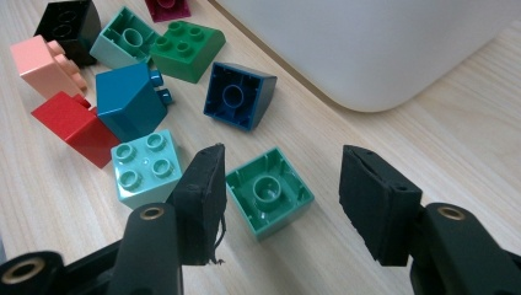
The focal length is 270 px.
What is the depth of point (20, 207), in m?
0.14
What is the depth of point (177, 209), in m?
0.07
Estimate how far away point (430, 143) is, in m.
0.16
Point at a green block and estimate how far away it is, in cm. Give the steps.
Pixel: (184, 51)
Edge pixels: (167, 74), (201, 25)
Apparent size = sqrt((201 - 167)**2 + (74 - 25)**2) = 60 px
Physical size ~ 4.0 cm
Distance from the camera = focal length * physical size / apparent size = 270 * 4.0 / 60 = 18.0 cm
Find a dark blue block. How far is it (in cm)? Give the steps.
Pixel: (241, 89)
Edge pixels: (209, 87), (266, 105)
Apparent size = sqrt((266 - 209)**2 + (105 - 87)**2) = 60 px
Physical size ~ 3.6 cm
Distance from the camera = focal length * physical size / apparent size = 270 * 3.6 / 60 = 16.2 cm
